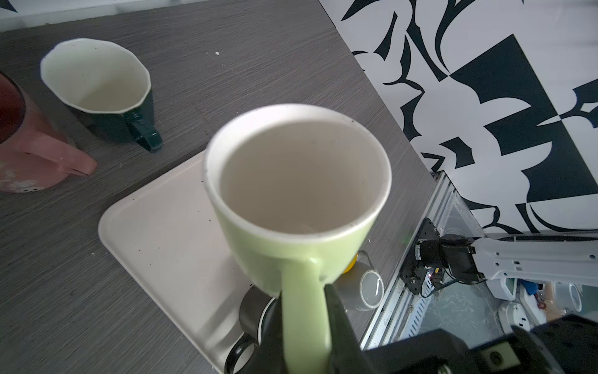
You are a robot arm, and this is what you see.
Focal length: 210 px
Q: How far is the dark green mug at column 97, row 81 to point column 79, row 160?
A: around 102 mm
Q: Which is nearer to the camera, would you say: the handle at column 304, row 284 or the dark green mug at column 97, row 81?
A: the handle
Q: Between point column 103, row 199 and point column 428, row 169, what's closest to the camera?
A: point column 103, row 199
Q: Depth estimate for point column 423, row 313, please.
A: around 514 mm
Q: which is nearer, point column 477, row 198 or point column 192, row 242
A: point column 192, row 242
